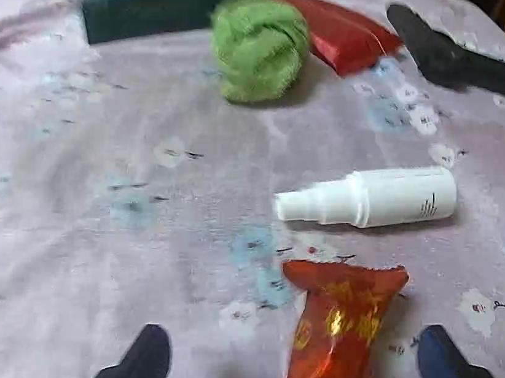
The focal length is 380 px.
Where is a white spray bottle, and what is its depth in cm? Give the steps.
Pixel: (371, 198)
Edge pixels: (363, 170), (367, 228)
Apparent size = √((367 − 363)² + (228 − 170)²) = 58 px
True size ≈ 2.9 cm
Distance from the camera = focal length × true size / apparent size = 380 × 2.9 / 58 = 19.0 cm
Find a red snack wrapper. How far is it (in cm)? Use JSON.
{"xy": [337, 342], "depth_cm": 13.0}
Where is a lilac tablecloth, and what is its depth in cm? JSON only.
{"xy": [51, 213], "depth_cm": 18.2}
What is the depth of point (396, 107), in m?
0.277
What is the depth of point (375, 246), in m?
0.198
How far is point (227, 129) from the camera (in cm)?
23.7
